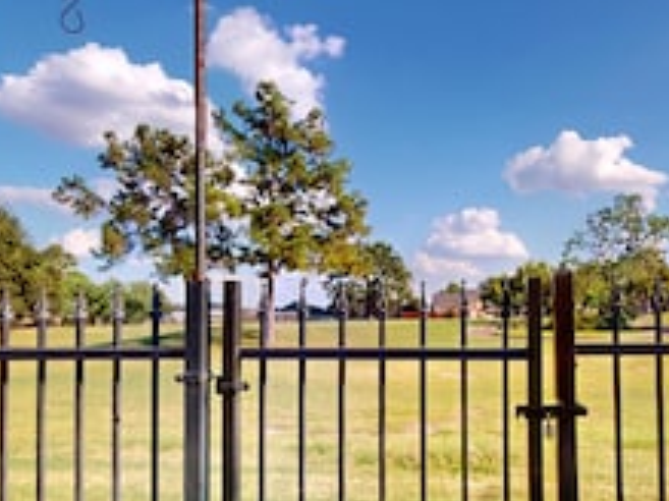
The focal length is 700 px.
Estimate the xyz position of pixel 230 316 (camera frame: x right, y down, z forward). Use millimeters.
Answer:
(-367, 271, 2840)

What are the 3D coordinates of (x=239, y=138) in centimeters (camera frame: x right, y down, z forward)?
(-287, -370, 2534)

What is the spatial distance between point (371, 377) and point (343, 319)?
15.8 meters

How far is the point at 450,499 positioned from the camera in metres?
6.18

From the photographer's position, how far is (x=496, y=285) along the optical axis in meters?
3.10

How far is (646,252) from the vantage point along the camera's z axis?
3790 cm

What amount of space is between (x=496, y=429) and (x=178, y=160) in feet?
63.5

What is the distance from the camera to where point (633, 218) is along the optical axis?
3831cm

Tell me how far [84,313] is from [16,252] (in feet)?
156

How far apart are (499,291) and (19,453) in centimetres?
796

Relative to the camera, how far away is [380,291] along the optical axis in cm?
347

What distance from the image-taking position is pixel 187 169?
2705 cm

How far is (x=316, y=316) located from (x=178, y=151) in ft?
78.2

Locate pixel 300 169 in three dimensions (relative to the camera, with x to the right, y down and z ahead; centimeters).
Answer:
(-83, -272, 2544)

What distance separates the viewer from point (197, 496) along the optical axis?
2.78m

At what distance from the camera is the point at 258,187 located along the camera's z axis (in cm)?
2557

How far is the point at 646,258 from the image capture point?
37.6 metres
